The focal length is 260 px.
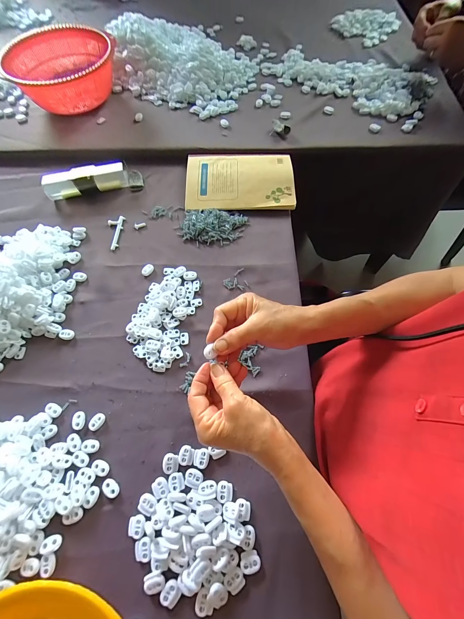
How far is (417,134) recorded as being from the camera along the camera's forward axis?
0.561 metres

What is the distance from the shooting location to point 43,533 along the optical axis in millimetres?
303

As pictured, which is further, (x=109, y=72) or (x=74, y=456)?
(x=109, y=72)

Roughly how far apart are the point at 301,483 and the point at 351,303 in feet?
0.659

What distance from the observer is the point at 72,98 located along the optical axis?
60.9 centimetres

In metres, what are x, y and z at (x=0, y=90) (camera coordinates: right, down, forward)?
(-0.586, -0.554, 0.662)

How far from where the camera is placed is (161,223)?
500 mm

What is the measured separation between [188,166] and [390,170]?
1.424ft

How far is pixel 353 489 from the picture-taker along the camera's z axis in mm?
251

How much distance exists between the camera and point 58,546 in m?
0.299

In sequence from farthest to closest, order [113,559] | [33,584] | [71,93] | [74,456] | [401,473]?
[71,93]
[74,456]
[113,559]
[33,584]
[401,473]

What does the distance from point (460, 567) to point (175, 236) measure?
0.495m

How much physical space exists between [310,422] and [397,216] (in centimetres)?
60.1

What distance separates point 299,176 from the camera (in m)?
0.582

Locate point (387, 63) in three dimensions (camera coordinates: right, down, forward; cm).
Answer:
(39.0, -61.7, 65.5)

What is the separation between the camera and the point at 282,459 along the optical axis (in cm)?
23.3

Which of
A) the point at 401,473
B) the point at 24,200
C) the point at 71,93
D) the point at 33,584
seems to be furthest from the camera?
the point at 71,93

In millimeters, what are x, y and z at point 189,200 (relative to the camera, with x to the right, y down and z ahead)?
(-82, -210, 504)

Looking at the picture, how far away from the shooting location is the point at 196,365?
0.379 m

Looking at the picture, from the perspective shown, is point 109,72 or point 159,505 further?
point 109,72

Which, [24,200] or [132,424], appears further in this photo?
[24,200]

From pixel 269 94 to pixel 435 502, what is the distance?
79.9 cm

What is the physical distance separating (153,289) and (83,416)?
20.6 cm
